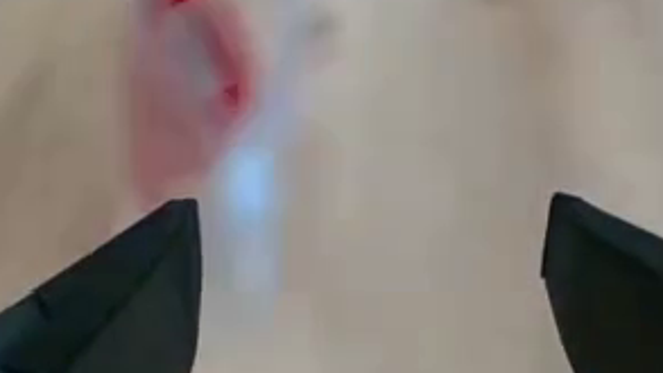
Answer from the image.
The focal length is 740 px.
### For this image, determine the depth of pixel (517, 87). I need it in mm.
401 mm

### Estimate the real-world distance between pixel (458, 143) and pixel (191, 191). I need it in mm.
137 mm

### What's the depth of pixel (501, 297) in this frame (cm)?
34.2 cm

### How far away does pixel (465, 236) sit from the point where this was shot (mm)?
351 mm

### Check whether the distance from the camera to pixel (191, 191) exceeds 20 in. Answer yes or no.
No

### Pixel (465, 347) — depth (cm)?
32.7 cm

